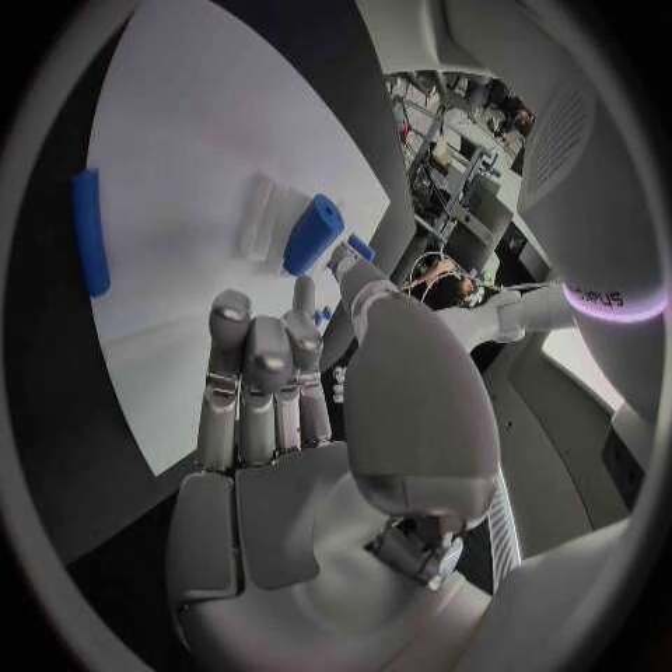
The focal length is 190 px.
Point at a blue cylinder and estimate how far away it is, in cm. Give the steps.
Position in the image: (312, 234)
Edges: (289, 271), (335, 205)
Size in pixels = √((335 - 289)² + (271 - 205)²) = 80 px
Actual size ≈ 6.4 cm
Distance from the camera = focal length × actual size / size in pixels = 190 × 6.4 / 80 = 15.2 cm
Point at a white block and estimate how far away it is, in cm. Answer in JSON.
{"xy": [268, 217], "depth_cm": 13.3}
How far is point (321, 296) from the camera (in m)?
0.307
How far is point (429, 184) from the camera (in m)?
1.065
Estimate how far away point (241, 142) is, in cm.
8.8
